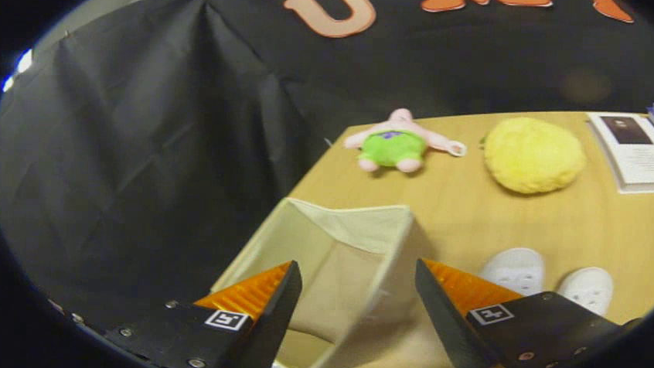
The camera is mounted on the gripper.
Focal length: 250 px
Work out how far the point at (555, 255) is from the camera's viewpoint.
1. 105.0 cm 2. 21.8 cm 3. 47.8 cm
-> 2
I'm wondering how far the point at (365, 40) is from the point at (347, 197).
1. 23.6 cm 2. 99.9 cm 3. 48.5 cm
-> 3
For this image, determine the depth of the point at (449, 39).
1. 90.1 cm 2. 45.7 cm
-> 2
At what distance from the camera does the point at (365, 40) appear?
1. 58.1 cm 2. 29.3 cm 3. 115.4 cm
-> 1
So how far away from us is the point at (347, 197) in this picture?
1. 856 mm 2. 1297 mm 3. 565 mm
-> 3
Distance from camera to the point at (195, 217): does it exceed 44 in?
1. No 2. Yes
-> 1
